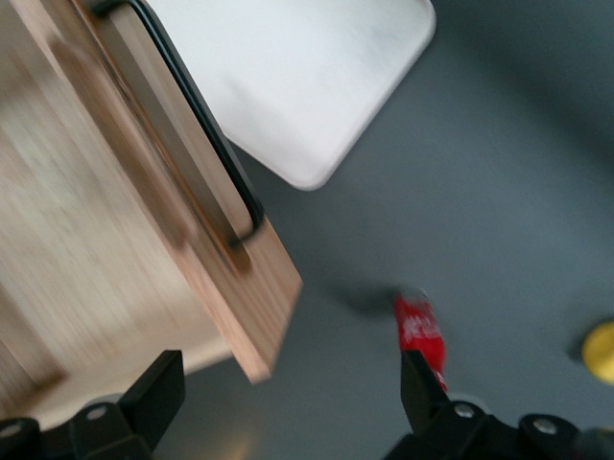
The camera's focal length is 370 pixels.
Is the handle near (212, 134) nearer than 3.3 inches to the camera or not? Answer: No
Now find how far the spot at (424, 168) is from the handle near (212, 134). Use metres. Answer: Around 0.340 metres.
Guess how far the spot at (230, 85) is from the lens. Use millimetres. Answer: Roughly 475 millimetres from the viewpoint.
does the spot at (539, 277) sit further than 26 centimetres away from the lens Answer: Yes
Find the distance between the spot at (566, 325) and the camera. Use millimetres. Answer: Depth: 523 millimetres.
